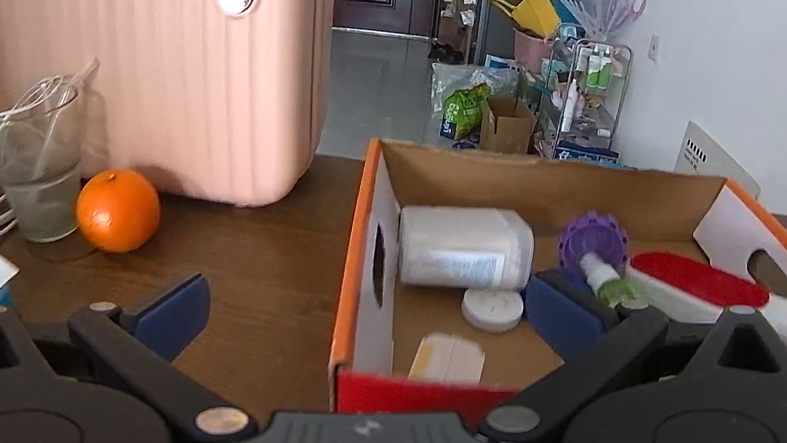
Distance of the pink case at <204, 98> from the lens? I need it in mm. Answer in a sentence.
The camera sees the pink case at <204, 98> at a depth of 344 millimeters.
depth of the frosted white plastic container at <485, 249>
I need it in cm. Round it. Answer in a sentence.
The estimated depth of the frosted white plastic container at <485, 249> from the camera is 30 centimeters.
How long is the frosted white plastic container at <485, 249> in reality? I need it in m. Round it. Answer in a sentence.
Taking its longest dimension, the frosted white plastic container at <485, 249> measures about 0.09 meters.
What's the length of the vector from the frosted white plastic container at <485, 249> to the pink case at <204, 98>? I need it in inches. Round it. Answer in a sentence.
Measured point to point, the frosted white plastic container at <485, 249> and the pink case at <204, 98> are 9 inches apart.
